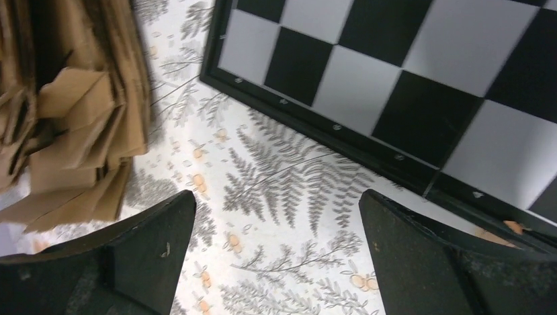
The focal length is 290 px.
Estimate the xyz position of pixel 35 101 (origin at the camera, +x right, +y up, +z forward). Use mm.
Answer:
(-205, 48, 244)

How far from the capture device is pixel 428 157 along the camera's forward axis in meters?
0.137

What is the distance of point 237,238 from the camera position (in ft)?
0.791

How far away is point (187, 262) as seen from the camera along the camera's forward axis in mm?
283

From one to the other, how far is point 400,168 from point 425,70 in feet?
0.155

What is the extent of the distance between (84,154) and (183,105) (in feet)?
0.279

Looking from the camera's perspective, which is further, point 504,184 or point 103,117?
point 103,117

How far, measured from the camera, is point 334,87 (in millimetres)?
153

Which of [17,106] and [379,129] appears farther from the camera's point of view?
[17,106]

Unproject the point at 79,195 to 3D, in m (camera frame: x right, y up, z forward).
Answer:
(-0.189, -0.036, 0.273)

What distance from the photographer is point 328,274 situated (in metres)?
0.202

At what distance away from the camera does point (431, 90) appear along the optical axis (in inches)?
5.14

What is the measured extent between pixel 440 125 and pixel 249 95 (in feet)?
0.353

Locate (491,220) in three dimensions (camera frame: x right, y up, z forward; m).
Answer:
(0.095, -0.028, 0.128)

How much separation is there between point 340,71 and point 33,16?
0.926 ft

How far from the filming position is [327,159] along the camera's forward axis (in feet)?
0.611

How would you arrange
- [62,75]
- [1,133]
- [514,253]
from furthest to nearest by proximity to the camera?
[1,133] → [62,75] → [514,253]

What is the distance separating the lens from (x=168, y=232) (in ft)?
0.370

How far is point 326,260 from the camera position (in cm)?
20.1

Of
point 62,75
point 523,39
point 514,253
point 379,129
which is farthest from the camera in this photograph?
point 62,75

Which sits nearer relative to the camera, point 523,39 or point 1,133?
point 523,39

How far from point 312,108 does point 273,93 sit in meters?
0.027

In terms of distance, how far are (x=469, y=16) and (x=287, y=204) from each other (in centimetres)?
14.8
